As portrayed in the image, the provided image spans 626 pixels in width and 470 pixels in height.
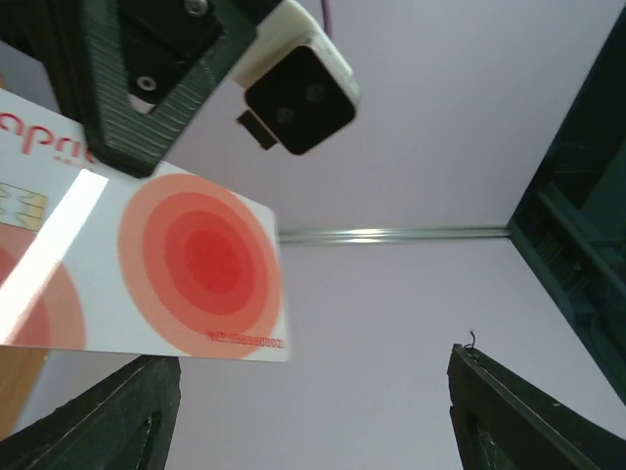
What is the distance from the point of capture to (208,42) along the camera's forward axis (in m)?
0.129

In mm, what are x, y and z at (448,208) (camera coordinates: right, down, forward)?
(310, -54, 863)

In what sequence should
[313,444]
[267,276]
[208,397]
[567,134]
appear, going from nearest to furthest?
1. [267,276]
2. [313,444]
3. [208,397]
4. [567,134]

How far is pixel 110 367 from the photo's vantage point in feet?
2.108

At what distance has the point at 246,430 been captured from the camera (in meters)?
0.576

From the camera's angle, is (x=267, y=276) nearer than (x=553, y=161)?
Yes

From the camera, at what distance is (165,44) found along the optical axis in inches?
5.15

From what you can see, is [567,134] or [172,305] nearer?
[172,305]

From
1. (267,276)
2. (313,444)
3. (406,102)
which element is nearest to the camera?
(267,276)

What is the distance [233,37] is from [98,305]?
0.096 m

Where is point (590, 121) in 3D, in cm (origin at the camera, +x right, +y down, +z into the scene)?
(133.5, -52.5, 181.3)

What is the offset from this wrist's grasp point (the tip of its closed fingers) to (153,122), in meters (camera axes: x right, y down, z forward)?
(-0.042, -0.062, 0.004)

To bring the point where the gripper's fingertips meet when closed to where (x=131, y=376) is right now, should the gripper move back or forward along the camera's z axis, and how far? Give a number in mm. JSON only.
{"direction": "back", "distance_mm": 21}

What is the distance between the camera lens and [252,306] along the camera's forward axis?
0.107 metres

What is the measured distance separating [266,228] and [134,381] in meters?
0.064

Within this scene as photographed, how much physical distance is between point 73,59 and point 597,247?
229.1 centimetres

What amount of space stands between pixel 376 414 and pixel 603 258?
178.2 centimetres

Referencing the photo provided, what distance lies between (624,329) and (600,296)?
0.172 m

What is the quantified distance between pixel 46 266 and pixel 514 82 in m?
0.778

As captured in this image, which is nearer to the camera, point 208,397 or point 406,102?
point 208,397

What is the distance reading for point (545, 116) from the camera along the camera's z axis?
2.379ft

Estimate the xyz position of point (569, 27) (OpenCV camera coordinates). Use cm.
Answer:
(42.2, -33.2, 61.8)

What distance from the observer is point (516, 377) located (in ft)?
0.240

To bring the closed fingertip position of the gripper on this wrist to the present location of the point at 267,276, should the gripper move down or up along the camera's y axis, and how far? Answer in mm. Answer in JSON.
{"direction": "up", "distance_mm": 20}

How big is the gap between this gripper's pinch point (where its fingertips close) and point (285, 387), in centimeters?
57.5

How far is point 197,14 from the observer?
124 mm

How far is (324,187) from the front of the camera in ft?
2.606
